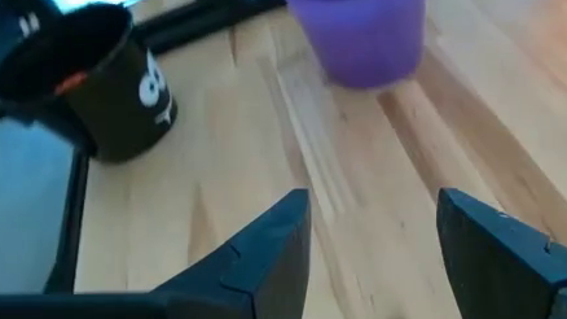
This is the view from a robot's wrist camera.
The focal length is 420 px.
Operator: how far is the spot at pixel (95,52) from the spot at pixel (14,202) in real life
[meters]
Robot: My estimate is 0.185 m.
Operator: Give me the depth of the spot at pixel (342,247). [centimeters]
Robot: The spot at pixel (342,247) sits about 33.4 cm away.
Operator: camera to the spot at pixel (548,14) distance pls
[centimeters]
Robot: Estimated at 39.9 cm.
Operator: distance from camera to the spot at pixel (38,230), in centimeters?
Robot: Close to 46.2 cm.
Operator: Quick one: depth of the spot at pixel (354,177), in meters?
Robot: Around 0.368 m.
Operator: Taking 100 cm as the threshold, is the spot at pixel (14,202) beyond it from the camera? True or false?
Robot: False
